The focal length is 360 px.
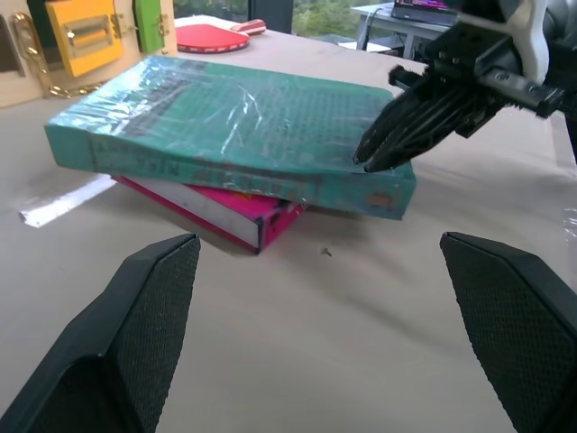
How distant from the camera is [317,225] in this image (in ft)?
0.835

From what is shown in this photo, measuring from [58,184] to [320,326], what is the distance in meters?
0.222

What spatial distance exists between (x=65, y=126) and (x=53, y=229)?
67 millimetres

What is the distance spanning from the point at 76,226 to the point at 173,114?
0.100m

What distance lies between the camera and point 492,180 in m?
0.330

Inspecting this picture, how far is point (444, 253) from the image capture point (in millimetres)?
103

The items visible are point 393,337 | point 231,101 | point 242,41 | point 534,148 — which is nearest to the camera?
point 393,337

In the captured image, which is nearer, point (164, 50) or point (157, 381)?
point (157, 381)

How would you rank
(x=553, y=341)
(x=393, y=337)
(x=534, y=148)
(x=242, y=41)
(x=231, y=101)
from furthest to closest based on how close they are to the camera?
(x=242, y=41), (x=534, y=148), (x=231, y=101), (x=393, y=337), (x=553, y=341)

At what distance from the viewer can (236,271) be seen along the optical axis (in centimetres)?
21.7

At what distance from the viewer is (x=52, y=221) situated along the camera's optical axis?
9.27 inches

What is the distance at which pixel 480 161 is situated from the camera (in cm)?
35.6

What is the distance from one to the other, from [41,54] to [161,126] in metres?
0.223

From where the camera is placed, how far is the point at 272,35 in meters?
0.698

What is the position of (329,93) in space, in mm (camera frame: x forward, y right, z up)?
(308, 35, 109)

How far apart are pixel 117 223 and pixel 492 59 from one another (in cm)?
25.2

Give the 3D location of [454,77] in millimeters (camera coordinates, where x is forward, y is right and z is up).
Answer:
(208, 98, 84)

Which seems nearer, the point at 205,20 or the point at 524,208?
the point at 524,208

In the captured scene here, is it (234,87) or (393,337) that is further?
(234,87)

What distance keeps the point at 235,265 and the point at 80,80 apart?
31.5 cm

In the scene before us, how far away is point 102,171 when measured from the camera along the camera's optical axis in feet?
0.762

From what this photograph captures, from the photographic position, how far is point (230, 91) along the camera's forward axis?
0.289m

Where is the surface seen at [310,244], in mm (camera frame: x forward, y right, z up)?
(239, 15, -18)
